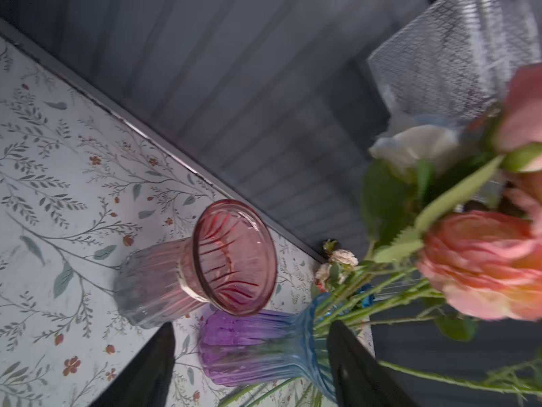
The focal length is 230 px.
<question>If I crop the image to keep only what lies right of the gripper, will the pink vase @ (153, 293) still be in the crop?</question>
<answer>No</answer>
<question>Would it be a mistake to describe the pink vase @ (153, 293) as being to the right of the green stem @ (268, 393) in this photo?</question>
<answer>Yes</answer>
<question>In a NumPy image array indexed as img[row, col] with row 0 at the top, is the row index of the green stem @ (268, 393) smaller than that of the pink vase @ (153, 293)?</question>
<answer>No</answer>
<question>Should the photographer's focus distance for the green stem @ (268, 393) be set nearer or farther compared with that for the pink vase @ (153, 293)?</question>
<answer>Farther</answer>
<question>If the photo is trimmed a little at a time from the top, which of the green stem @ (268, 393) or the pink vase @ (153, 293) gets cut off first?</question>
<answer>The pink vase</answer>
